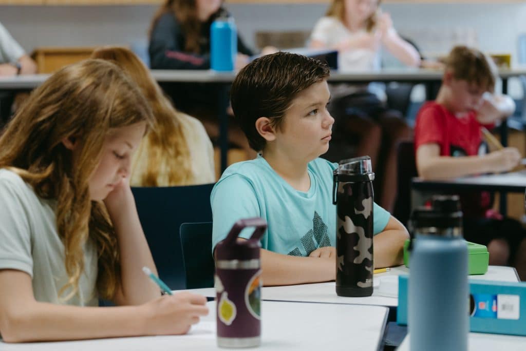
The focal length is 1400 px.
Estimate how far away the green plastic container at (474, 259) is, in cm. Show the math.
Opposite edges: (403, 254), (488, 259)
True span ≈ 17.1 cm
Span in pixels = √((488 − 403)² + (259 − 254)²) = 85 px
Distance = focal length × true span ÷ span in pixels = 1400 × 17.1 ÷ 85 = 281.6 cm
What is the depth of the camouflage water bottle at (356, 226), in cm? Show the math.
Opposite edges: (353, 158), (353, 297)
True span ≈ 25.8 cm
Span in pixels = 297 − 158 = 139 px
Distance = focal length × true span ÷ span in pixels = 1400 × 25.8 ÷ 139 = 259.9 cm
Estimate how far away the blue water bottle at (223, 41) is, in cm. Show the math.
Opposite edges: (224, 11), (224, 71)
True span ≈ 26.2 cm
Span in pixels = 71 − 11 = 60 px
Distance = focal length × true span ÷ span in pixels = 1400 × 26.2 ÷ 60 = 611.3 cm
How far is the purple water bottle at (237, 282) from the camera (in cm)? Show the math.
Opposite edges: (241, 219), (235, 348)
True span ≈ 20.9 cm
Span in pixels = √((241 − 235)² + (348 − 219)²) = 129 px
Distance = focal length × true span ÷ span in pixels = 1400 × 20.9 ÷ 129 = 226.8 cm
